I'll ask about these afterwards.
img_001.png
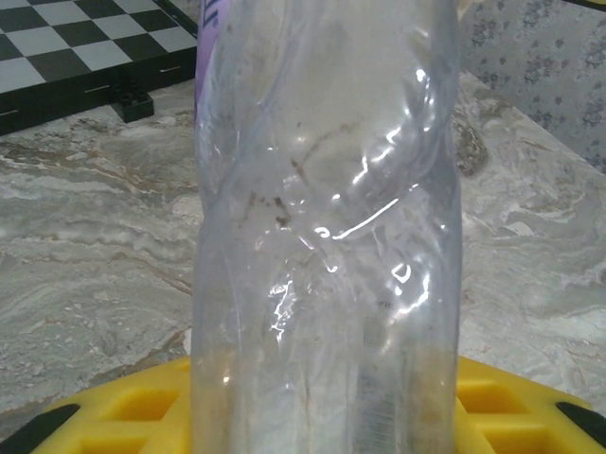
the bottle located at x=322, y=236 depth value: 6.6 centimeters
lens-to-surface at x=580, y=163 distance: 52.6 centimeters
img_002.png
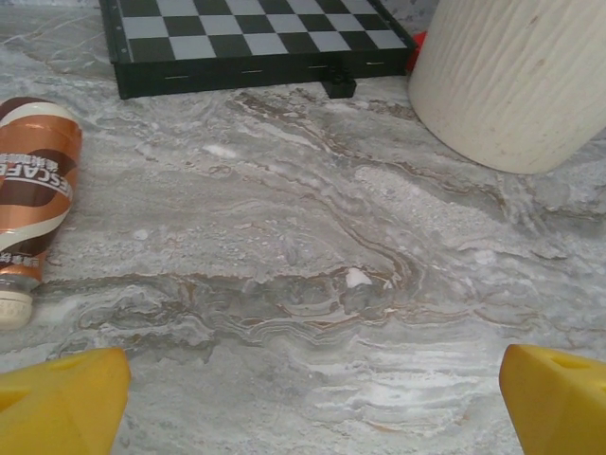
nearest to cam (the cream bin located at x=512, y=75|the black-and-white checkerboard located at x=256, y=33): the cream bin
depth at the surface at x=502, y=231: 37.1 centimeters
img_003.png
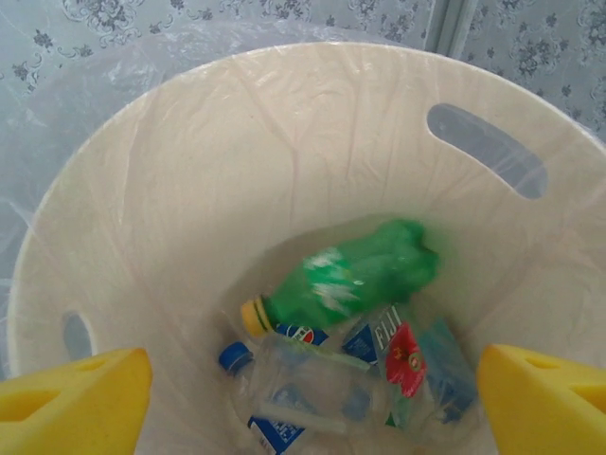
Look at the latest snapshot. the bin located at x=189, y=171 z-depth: 24.1 centimeters
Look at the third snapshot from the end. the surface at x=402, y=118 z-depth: 7.2 centimeters
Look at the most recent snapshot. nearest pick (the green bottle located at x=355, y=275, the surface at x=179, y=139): the surface at x=179, y=139
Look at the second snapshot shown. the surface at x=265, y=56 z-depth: 39.7 centimeters
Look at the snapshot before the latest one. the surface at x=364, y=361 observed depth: 27.3 centimeters
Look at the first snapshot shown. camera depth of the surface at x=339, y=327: 6.1 centimeters
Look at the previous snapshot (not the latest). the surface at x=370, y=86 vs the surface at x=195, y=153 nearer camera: the surface at x=195, y=153
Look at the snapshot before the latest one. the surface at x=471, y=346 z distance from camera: 29.5 centimeters
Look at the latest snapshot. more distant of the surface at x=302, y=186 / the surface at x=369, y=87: the surface at x=302, y=186
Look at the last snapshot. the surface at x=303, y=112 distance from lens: 26.1 centimeters
